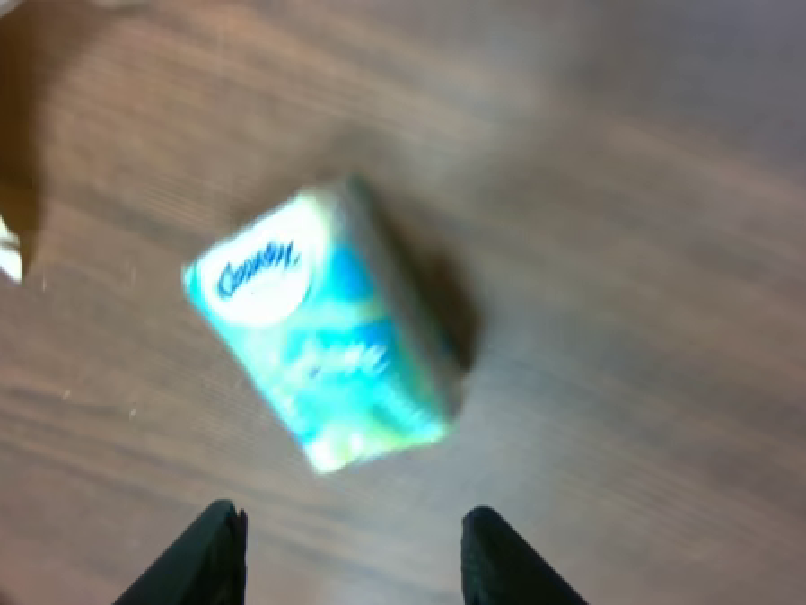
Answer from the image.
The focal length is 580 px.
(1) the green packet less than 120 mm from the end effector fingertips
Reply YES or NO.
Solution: YES
